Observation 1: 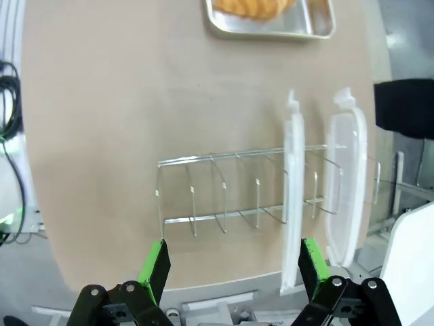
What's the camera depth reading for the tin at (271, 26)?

Roughly 32.4 cm.

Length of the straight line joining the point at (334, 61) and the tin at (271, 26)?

Roughly 12.3 cm.

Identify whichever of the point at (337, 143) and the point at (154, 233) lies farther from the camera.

The point at (154, 233) is more distant.

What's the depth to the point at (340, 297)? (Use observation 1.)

8.2 cm or so.

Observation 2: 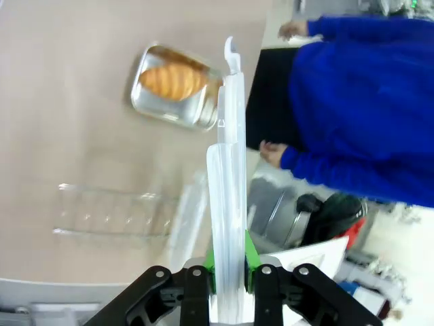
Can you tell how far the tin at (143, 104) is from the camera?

Around 45.2 cm.

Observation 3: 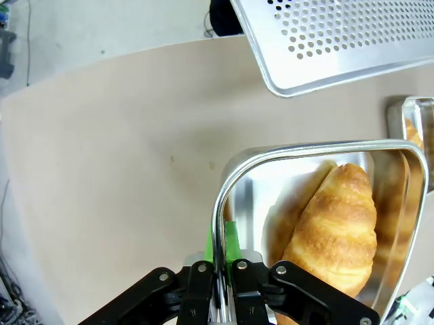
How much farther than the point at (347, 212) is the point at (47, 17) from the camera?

Roughly 97.1 cm farther from the camera.

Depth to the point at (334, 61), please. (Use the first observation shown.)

Estimated at 35.1 cm.

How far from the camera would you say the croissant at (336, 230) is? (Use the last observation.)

It's about 12.3 cm away.

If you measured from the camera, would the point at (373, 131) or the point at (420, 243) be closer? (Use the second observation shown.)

Looks like the point at (373, 131).

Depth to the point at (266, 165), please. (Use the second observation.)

208.0 cm, roughly.

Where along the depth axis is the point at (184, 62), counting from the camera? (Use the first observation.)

Somewhere near 31.7 cm.

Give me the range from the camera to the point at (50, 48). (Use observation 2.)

It's about 32.1 cm away.

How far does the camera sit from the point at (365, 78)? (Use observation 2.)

Its depth is about 45.4 cm.

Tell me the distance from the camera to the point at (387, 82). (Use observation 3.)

It's roughly 36.8 cm from the lens.

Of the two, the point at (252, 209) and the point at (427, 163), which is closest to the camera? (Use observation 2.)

The nearer one is the point at (427, 163).

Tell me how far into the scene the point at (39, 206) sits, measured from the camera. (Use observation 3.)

Roughly 34.7 cm from the viewpoint.

